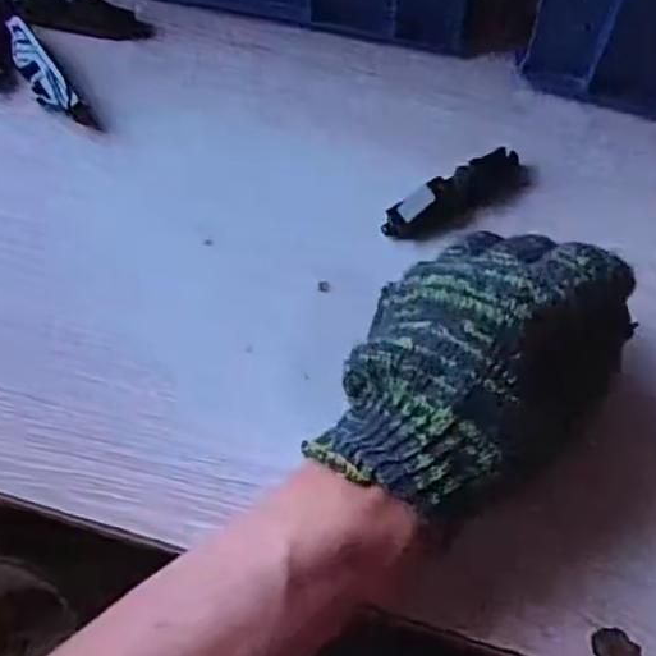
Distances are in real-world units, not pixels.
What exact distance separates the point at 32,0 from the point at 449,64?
0.244 meters

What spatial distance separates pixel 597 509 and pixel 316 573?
0.426 ft

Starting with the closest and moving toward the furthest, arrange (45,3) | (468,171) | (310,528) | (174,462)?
(310,528), (174,462), (468,171), (45,3)

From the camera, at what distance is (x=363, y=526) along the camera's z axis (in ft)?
0.995

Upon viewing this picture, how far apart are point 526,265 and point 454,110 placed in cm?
16.4

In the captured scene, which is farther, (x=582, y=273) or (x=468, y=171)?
(x=468, y=171)

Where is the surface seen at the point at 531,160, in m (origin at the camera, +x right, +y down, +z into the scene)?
(0.110, -0.090, 0.427)

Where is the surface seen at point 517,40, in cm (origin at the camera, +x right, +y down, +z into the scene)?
(10.5, -15.9, 43.6)

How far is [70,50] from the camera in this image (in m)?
0.455

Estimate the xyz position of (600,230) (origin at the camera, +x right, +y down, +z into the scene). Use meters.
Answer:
(0.142, -0.050, 0.411)

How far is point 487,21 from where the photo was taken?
0.432 metres

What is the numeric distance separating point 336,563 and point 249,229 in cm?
18.6

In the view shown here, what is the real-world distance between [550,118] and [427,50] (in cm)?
8.2

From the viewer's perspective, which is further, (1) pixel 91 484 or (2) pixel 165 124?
(2) pixel 165 124

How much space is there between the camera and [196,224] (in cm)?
41.9

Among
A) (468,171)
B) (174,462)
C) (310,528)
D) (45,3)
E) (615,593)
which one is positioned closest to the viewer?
(310,528)

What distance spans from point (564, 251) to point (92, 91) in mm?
277

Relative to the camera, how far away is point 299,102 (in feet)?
1.483

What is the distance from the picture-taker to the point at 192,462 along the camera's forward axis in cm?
37.6

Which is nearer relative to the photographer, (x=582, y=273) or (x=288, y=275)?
(x=582, y=273)

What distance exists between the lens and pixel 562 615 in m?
0.334

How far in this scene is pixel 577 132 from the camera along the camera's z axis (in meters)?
0.438

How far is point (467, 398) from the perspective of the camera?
0.995ft
